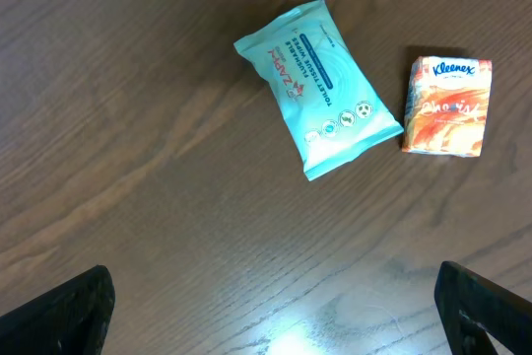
- Q: lateral offset of the packet near column 338, row 118 from the end effector's fingertips. In centimetres, please.
- 5.3 centimetres to the right
- How much farther forward along the approach axis is the packet near column 338, row 118 than the fingertips? In centimetres, please.
- 17.6 centimetres
- Vertical offset of the packet near column 338, row 118 w.r.t. gripper axis, tool frame. In centimetres, please.
- 0.8 centimetres up
